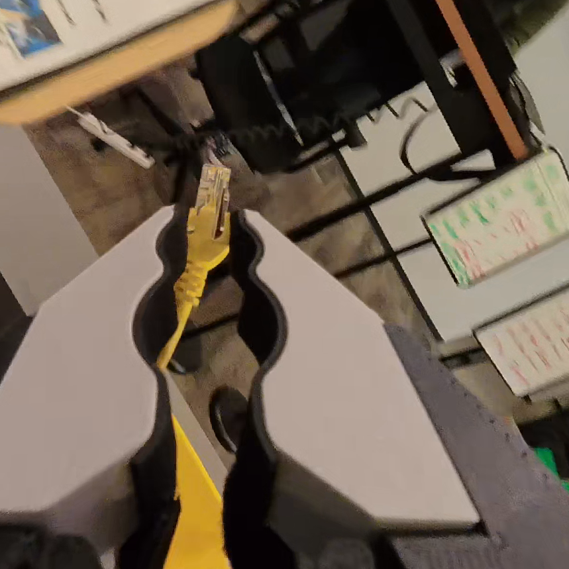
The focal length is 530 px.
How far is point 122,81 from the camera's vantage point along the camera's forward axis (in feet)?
1.25

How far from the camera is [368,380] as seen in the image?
0.09 m

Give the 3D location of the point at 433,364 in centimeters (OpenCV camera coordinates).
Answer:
(2.3, 1.3, 9.1)

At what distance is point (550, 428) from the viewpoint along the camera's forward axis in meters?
2.76

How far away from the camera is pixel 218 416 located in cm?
185.3

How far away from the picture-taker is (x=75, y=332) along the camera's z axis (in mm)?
87

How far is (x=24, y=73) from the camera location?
34.3 centimetres

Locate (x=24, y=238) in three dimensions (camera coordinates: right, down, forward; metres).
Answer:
(-0.279, -0.049, 0.530)

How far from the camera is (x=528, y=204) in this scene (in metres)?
1.37

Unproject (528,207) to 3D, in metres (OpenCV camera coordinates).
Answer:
(0.564, -0.188, 1.376)

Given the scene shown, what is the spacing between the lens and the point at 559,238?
143.8 centimetres

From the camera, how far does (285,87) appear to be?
2045 mm
